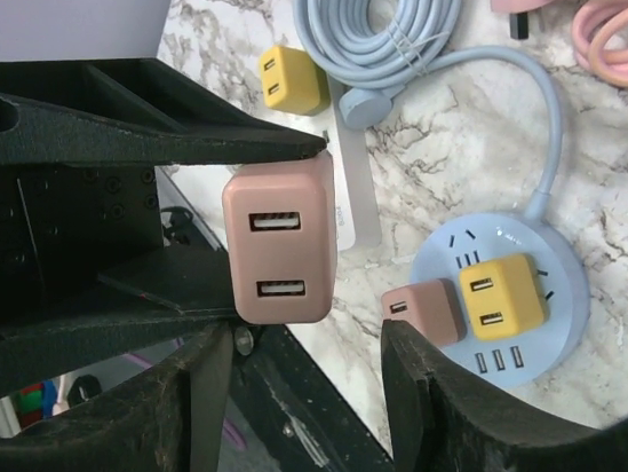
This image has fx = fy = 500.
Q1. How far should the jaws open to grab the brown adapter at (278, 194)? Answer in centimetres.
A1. 2.7 cm

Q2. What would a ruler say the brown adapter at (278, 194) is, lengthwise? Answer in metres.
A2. 0.041 m

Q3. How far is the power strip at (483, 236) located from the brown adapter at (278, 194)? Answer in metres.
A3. 0.209 m

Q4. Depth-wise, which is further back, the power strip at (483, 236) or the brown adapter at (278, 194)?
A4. the power strip

